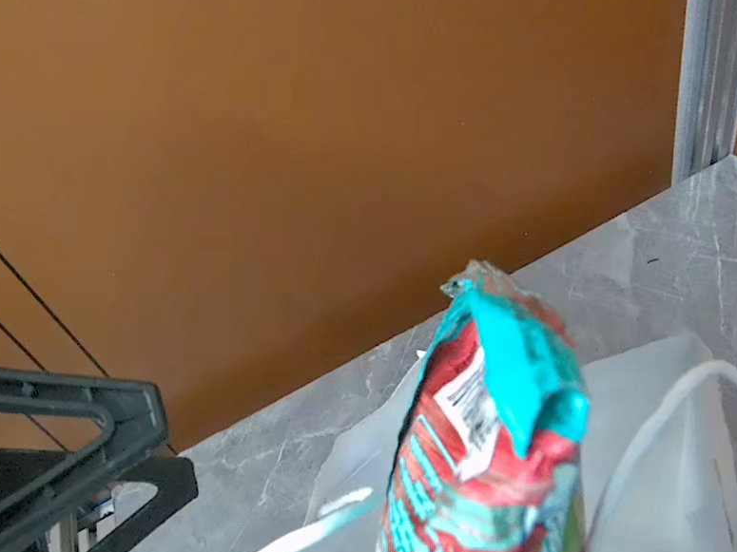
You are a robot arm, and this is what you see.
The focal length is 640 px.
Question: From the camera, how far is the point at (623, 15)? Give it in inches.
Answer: 22.4

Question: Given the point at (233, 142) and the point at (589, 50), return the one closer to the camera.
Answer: point at (233, 142)

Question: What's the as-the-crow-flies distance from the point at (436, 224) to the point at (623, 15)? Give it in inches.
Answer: 9.2

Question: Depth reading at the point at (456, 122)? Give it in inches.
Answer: 22.2

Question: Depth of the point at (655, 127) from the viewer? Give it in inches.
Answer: 25.7

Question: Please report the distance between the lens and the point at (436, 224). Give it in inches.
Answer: 24.2

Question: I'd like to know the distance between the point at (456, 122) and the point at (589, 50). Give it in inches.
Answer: 5.3

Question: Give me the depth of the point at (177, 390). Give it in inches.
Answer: 24.0

